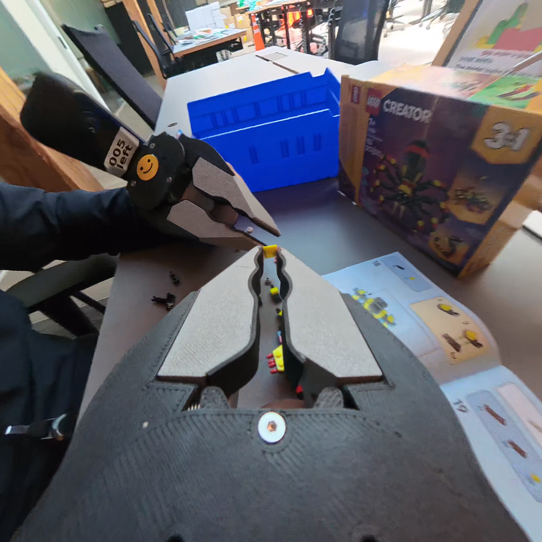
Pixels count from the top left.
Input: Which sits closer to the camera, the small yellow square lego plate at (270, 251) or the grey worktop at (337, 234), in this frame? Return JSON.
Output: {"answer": "small yellow square lego plate"}
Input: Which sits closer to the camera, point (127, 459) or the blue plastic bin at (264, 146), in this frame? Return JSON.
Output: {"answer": "point (127, 459)"}
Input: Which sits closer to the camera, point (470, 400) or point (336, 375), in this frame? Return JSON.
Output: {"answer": "point (336, 375)"}
